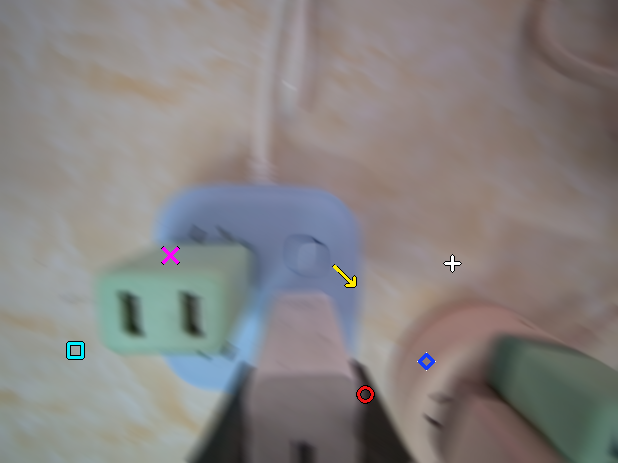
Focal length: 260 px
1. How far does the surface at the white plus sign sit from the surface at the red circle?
Approximately 10.9 cm.
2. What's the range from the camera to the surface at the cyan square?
Approximately 15.5 cm.
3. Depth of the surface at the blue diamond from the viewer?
Approximately 14.0 cm.
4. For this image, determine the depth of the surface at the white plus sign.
Approximately 15.6 cm.
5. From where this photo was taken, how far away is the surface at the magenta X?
Approximately 9.1 cm.
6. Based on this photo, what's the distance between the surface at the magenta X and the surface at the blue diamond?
Approximately 13.5 cm.
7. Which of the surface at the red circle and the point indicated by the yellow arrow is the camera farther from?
The point indicated by the yellow arrow.
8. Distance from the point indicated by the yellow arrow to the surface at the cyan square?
Approximately 17.4 cm.
